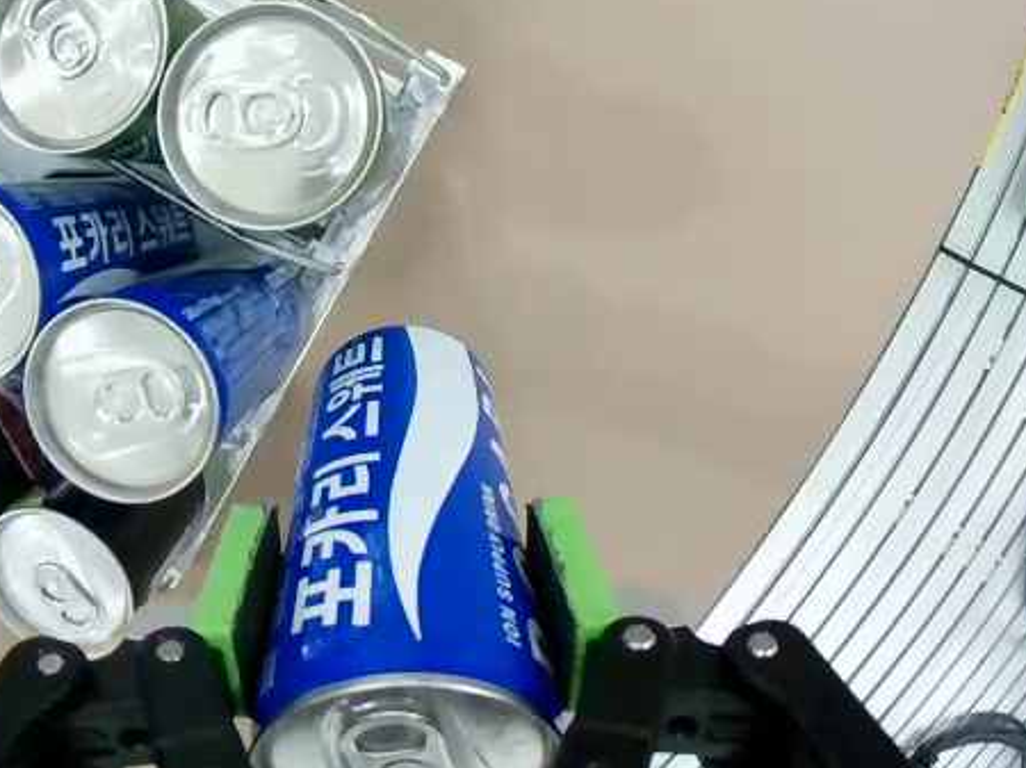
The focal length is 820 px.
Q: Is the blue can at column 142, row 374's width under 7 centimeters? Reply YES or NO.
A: YES
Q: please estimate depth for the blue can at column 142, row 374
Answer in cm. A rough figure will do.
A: 19
